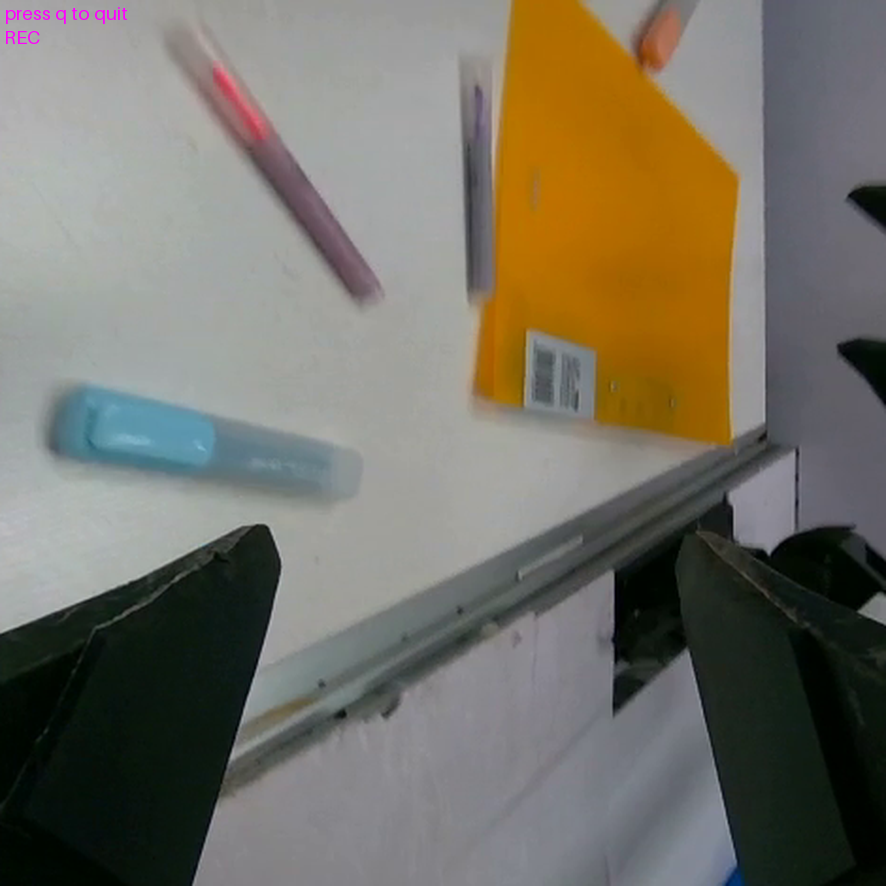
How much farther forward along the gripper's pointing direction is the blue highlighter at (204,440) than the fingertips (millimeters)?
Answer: Approx. 82 millimeters.
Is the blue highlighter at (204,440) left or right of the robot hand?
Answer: Left.
